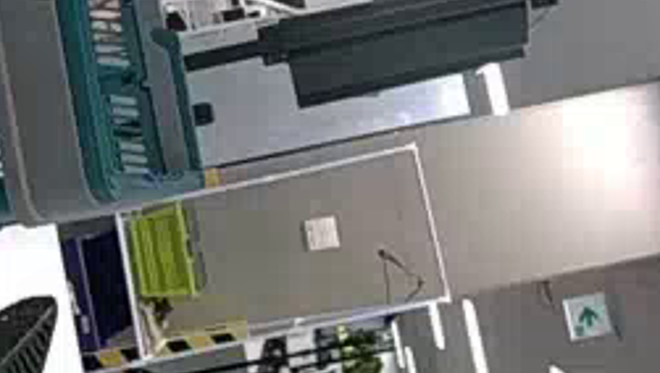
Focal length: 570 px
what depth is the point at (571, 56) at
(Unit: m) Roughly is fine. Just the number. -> 3.2
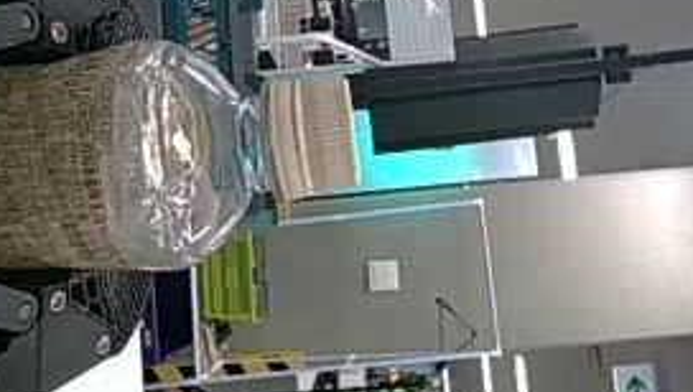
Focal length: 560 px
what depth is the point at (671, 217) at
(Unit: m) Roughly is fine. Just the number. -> 2.3
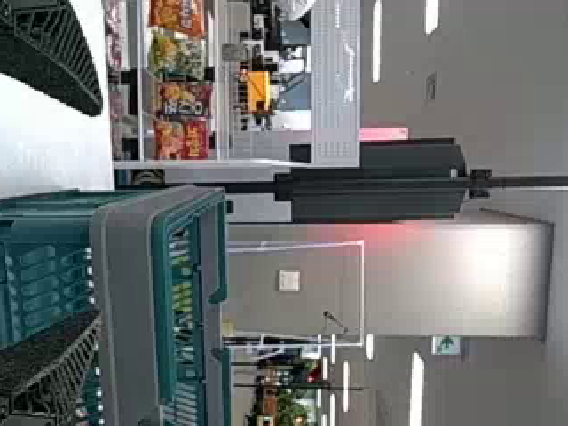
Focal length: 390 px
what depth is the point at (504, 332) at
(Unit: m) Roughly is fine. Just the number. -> 2.4
